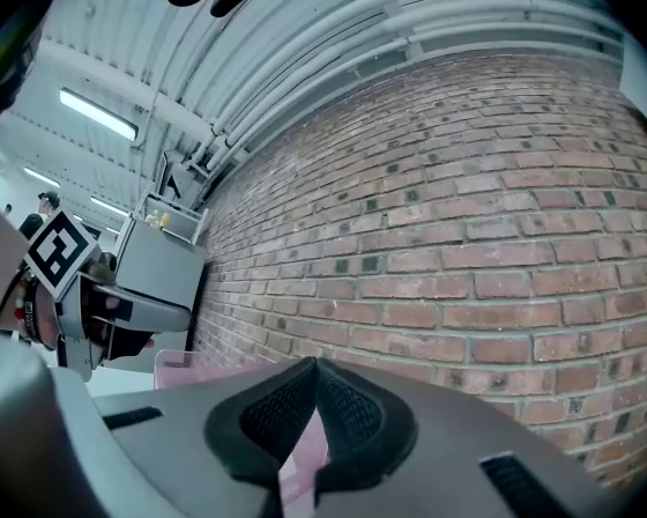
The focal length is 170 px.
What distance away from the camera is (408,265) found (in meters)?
0.36

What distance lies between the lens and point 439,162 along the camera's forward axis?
15.53 inches

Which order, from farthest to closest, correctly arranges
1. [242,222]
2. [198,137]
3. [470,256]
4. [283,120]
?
[198,137] > [283,120] > [242,222] > [470,256]

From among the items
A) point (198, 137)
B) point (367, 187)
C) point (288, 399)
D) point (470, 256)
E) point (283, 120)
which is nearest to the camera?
point (288, 399)

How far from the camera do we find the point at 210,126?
1.46 m

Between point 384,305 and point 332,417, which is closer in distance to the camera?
point 332,417

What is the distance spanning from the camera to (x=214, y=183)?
2102 millimetres

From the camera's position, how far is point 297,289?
0.53 meters

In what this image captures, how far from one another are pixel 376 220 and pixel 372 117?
54.5cm

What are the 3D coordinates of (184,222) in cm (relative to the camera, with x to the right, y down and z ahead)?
(-138.1, -38.5, 143.8)

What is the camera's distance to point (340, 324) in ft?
1.34

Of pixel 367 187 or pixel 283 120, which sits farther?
pixel 283 120

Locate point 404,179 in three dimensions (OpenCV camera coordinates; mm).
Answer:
(226, -221, 443)

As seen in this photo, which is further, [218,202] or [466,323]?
[218,202]

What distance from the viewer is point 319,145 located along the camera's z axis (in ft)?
2.58

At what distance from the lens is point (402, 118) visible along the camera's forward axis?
1.737ft

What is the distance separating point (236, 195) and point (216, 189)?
117.5 centimetres

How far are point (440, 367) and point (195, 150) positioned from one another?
2.95 metres

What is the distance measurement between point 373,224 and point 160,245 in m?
1.13

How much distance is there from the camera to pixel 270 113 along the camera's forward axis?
105.1cm

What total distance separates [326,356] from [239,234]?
0.85 m

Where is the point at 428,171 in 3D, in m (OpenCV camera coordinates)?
(0.280, -0.236, 0.408)

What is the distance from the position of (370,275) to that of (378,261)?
3.9 centimetres
